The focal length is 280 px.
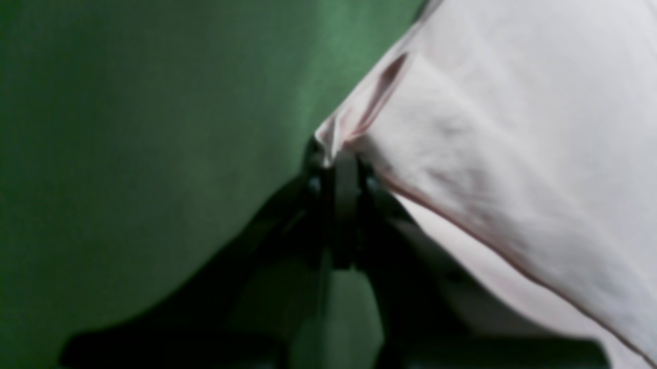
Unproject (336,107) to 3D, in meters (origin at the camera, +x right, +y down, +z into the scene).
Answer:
(0.001, -0.037, 0.130)

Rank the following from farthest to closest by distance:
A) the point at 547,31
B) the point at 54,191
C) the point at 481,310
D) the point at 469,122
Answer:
the point at 547,31 > the point at 469,122 > the point at 54,191 > the point at 481,310

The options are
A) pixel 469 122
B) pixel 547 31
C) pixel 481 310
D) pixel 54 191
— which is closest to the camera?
pixel 481 310

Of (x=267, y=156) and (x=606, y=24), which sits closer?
(x=267, y=156)

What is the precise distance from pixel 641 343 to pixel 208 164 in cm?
24.9

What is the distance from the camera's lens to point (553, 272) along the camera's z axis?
14.6cm

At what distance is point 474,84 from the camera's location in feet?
0.480

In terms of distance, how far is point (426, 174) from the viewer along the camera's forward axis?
13.1cm

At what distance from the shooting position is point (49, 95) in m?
0.105

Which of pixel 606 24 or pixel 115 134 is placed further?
pixel 606 24

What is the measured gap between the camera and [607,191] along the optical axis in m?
0.162

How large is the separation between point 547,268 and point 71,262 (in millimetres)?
214

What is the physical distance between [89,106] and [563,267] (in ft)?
0.765

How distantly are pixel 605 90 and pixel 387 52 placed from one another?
0.482ft

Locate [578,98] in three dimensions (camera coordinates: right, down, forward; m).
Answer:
(0.147, -0.054, 0.166)

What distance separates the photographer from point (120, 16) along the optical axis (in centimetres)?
11.3

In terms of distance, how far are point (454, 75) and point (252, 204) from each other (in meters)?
0.119

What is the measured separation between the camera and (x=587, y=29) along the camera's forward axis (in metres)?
0.174

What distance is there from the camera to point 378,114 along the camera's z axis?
0.427 ft

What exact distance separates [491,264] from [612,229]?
8.3cm

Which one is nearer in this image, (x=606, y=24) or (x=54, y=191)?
(x=54, y=191)

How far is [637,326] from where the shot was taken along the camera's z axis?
15.2cm

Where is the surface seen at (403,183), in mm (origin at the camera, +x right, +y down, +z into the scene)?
(32, -2, 129)
